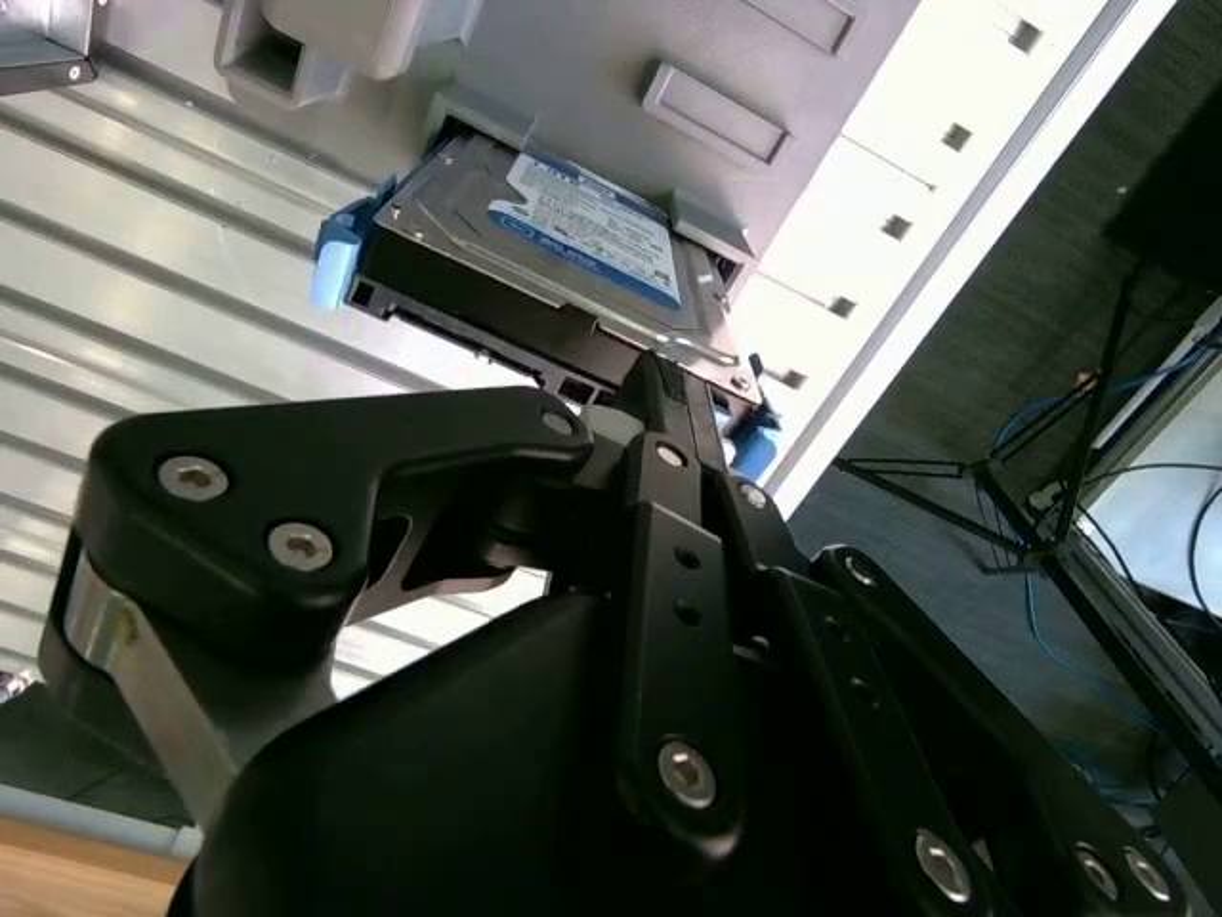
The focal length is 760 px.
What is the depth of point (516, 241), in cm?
19.0
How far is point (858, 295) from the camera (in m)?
0.33
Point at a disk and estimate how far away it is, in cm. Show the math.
Location: (556, 230)
Edge pixels: (416, 168), (726, 313)
Apparent size = √((726 - 416)² + (313 - 168)²) = 342 px
Actual size ≈ 9.5 cm
Depth = focal length · actual size / apparent size = 760 · 9.5 / 342 = 21.1 cm
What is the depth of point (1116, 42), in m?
0.28
